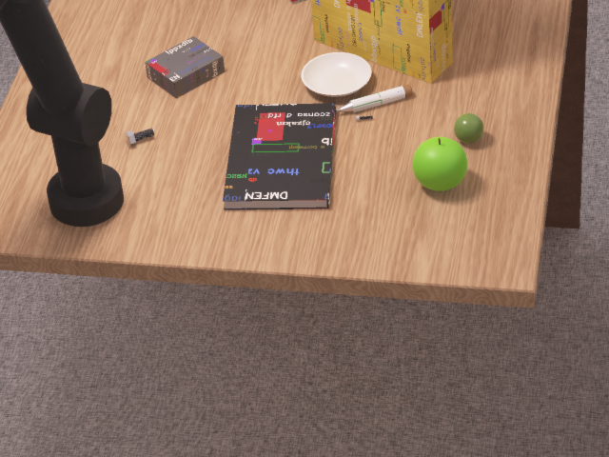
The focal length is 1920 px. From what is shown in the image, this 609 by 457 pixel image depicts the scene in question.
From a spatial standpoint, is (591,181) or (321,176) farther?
(591,181)

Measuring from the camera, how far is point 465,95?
2606 millimetres

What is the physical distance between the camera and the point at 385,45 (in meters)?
2.639

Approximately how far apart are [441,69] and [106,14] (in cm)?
51.6

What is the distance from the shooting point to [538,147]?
8.248 ft

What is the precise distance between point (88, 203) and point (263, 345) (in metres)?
0.901

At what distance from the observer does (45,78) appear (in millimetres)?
2290

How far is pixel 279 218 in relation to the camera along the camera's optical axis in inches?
96.20

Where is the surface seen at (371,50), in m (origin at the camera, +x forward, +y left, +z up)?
(2.663, -0.093, 0.247)

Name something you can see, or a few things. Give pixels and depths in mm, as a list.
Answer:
- marker (378, 99): 2591 mm
- bolt (138, 136): 2570 mm

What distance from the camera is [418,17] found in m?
2.569

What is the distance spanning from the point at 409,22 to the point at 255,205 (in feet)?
1.134

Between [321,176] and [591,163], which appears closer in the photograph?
[321,176]

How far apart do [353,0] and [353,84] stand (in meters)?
0.114

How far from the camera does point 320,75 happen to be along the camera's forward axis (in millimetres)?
2654

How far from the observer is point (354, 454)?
10.117 feet

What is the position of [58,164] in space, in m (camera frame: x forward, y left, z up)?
(2.427, 0.312, 0.081)
